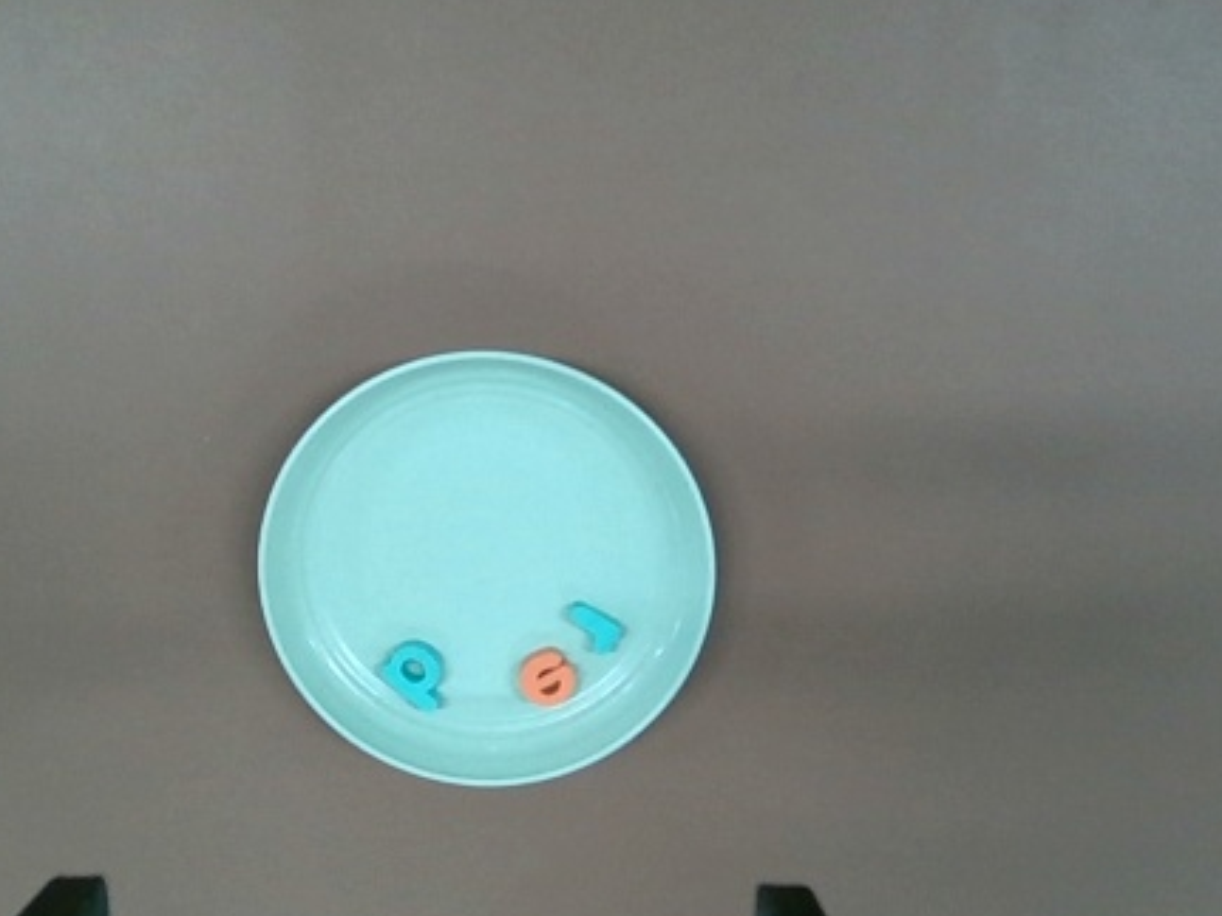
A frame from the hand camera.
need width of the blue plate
19.7 centimeters

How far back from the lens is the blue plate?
49.6 centimeters

